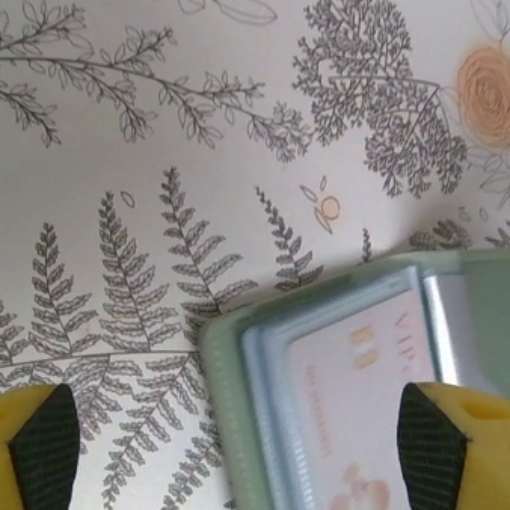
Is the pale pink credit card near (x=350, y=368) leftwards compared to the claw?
no

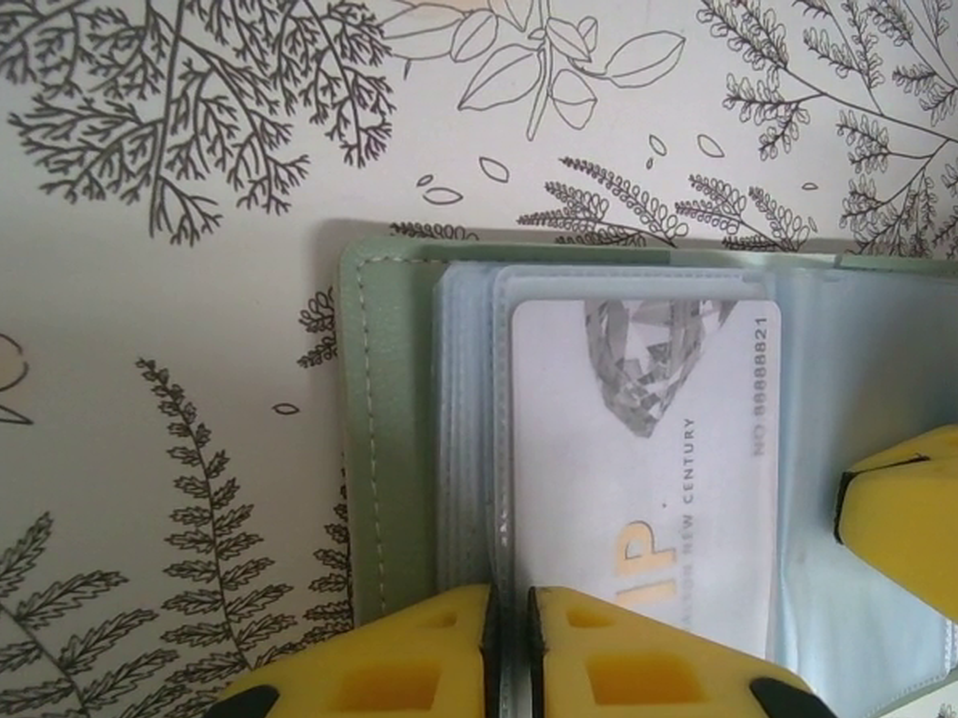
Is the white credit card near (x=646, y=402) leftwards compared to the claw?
no

